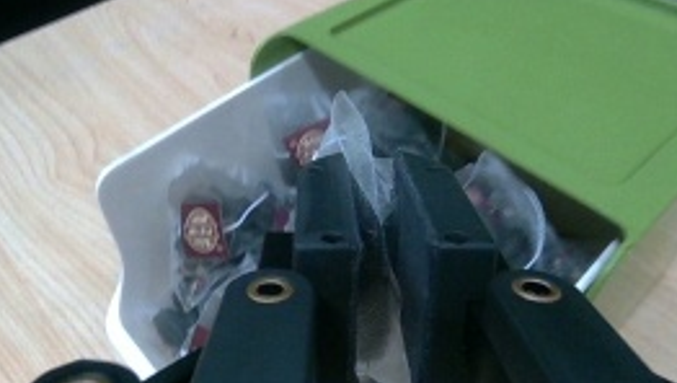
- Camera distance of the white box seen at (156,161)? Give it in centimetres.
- About 19.5 centimetres.
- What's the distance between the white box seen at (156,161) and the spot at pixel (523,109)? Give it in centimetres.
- Around 12.5 centimetres, point to point.
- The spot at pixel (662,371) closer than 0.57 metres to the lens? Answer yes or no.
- yes
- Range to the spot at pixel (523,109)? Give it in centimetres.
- Its depth is about 18.0 centimetres.
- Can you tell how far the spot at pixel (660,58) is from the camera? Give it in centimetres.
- 20.0 centimetres from the camera.
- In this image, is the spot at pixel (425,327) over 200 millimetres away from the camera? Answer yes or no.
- no
